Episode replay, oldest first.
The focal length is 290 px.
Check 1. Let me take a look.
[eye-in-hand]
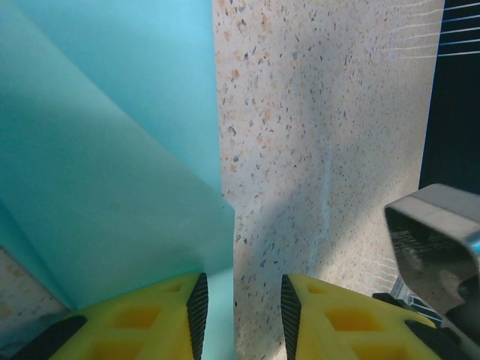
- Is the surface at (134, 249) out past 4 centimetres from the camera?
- Yes.
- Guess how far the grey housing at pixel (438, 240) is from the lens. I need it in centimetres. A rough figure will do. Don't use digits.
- Nine centimetres.
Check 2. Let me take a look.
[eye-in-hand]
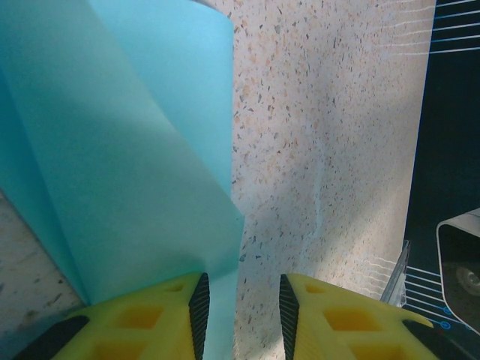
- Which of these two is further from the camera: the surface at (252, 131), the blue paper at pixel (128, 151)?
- The surface at (252, 131).
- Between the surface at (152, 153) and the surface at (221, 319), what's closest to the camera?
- The surface at (152, 153).
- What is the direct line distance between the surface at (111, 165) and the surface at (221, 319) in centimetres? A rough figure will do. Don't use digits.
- Eight centimetres.
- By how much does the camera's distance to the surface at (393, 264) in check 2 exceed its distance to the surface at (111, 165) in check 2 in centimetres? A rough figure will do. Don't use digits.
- Forty-three centimetres.
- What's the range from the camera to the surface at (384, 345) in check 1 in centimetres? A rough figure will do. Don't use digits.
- Six centimetres.
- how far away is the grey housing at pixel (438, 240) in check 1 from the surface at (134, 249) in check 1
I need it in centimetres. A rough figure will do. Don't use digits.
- Nine centimetres.
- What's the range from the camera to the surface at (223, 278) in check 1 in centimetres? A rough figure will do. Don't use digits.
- Eleven centimetres.
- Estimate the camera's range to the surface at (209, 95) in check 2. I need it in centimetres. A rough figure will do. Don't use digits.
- Nine centimetres.
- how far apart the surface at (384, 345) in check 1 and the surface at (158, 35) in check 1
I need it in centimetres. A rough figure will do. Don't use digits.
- Nine centimetres.
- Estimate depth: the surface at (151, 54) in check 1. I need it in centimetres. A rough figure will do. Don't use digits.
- Seven centimetres.
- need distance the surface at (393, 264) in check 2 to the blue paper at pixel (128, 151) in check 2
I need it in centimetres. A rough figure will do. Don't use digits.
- Fifty-four centimetres.
